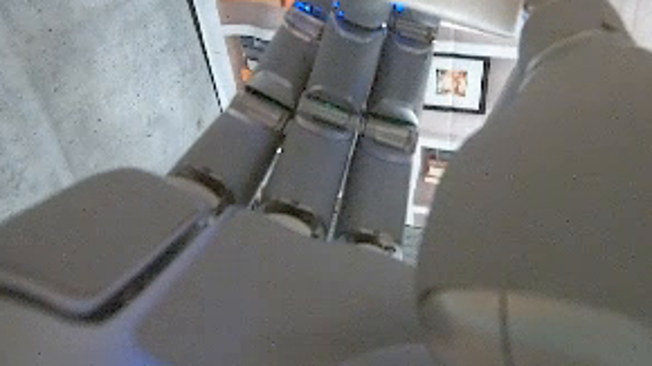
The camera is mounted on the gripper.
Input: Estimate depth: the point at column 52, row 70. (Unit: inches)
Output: approximately 31.3 in
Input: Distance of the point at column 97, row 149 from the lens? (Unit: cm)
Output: approximately 91.2 cm
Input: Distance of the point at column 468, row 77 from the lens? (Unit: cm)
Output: approximately 71.0 cm
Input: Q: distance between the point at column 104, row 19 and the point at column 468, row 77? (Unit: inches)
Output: approximately 23.7 in
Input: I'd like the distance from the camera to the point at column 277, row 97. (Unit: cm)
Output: approximately 12.3 cm
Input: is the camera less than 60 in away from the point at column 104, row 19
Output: yes
